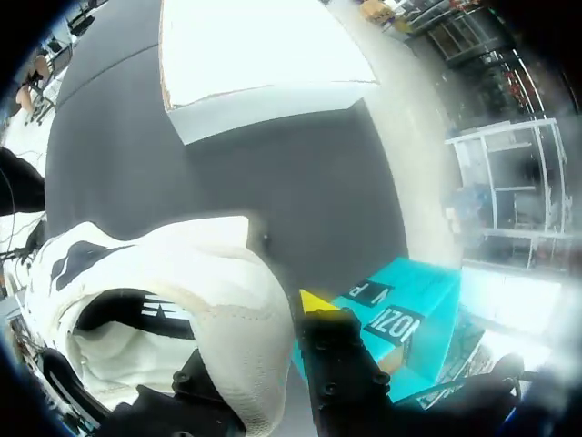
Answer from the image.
Need depth of the white box at (265, 55) from the camera.
Answer:
164 mm.
How much farther from the camera is the spot at pixel (338, 235) than the spot at pixel (398, 314)?
Answer:
107 mm.
How far from the camera would you say the spot at pixel (288, 76) is?
Answer:
173 mm.
Please tell me the depth of the spot at pixel (355, 253) as seen from the camera.
Answer:
318 mm.
